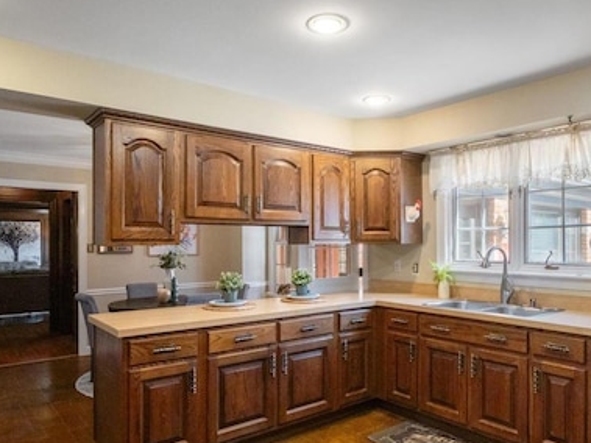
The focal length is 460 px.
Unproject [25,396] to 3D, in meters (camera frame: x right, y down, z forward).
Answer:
(-2.40, 1.58, 4.16)

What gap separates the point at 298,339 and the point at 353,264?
1476 millimetres

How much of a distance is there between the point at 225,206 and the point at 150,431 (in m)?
1.50

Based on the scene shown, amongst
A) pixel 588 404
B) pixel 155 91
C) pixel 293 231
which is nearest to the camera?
pixel 588 404

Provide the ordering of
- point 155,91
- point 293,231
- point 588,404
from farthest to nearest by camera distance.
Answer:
point 293,231
point 155,91
point 588,404

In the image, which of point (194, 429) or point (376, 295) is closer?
point (194, 429)

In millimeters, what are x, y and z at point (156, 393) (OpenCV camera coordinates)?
(-766, 962, 2546)

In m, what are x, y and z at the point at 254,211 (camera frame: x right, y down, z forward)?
(-0.29, -0.06, 3.41)

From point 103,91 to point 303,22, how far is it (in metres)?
1.28

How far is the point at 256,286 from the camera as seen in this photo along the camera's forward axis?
5.00m

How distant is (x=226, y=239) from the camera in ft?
21.6

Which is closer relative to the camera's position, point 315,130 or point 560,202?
point 560,202

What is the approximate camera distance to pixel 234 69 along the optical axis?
300cm

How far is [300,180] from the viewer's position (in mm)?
3682

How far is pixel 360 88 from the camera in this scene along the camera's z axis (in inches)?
130

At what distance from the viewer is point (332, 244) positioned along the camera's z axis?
3837 mm

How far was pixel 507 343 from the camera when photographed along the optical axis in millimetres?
2709

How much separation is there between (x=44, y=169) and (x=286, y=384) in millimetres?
4241

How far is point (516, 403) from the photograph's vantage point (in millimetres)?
2639

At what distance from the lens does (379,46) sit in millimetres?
2618

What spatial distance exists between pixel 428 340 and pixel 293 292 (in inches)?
42.3

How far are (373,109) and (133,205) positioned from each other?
2.01 metres

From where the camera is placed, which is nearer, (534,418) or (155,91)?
(534,418)
